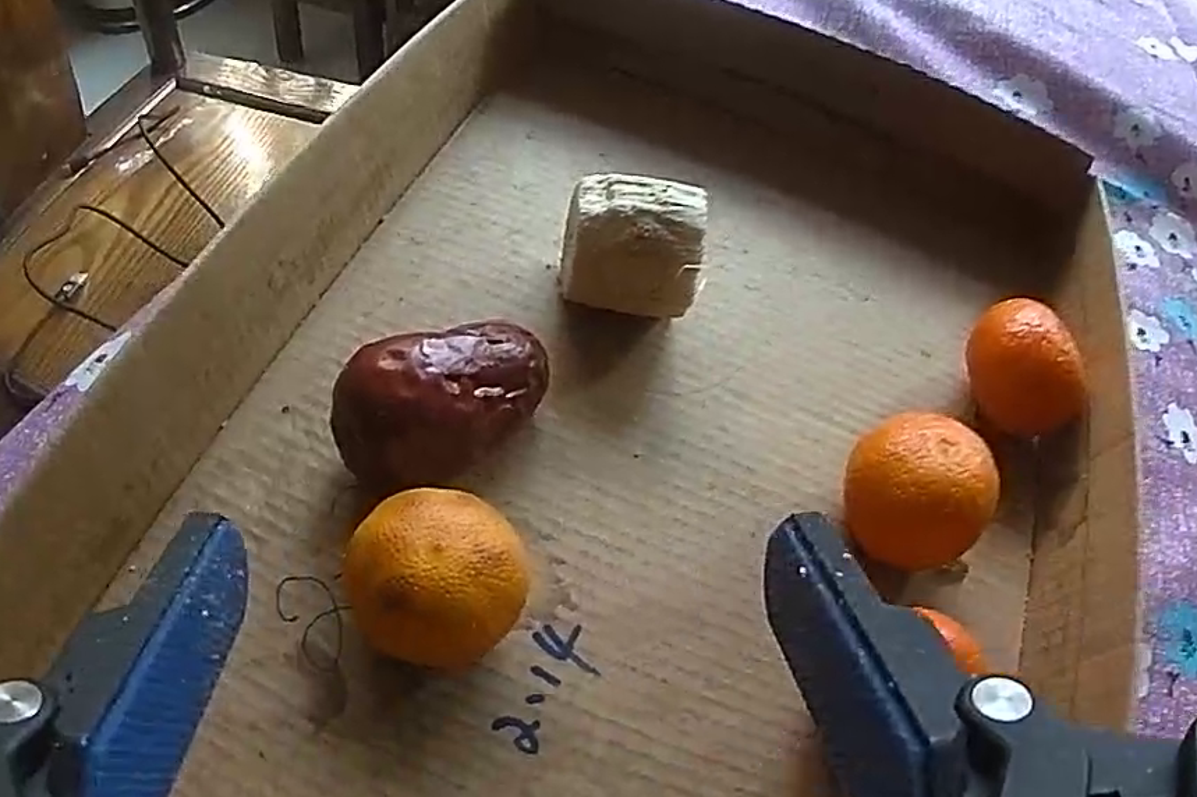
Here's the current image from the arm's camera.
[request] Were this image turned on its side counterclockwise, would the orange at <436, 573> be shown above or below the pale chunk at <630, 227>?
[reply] below
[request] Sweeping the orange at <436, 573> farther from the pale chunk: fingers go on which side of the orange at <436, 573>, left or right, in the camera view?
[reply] right
